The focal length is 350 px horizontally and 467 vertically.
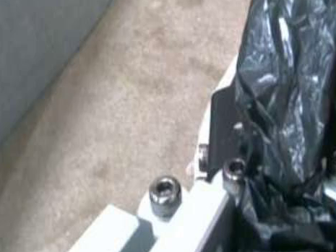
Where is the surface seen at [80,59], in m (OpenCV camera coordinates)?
(-0.168, -0.098, 0.718)

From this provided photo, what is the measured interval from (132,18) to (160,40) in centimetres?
8.7

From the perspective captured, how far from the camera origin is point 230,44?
2.107ft

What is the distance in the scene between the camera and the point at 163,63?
66.3 centimetres

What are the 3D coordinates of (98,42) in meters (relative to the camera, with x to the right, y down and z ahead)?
(-0.136, -0.126, 0.729)

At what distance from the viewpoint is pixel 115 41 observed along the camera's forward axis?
721 mm

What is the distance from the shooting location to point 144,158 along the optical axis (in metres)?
0.58

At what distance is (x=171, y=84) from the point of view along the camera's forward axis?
0.64 meters

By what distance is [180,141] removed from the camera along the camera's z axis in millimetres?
575

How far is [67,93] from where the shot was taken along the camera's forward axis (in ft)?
2.25

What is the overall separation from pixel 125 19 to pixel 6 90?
24.6cm

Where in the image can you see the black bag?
(291,60)

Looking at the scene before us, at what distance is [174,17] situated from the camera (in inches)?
28.06

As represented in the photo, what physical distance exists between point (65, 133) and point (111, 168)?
11.0 cm

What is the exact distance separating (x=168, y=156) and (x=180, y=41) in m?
0.19
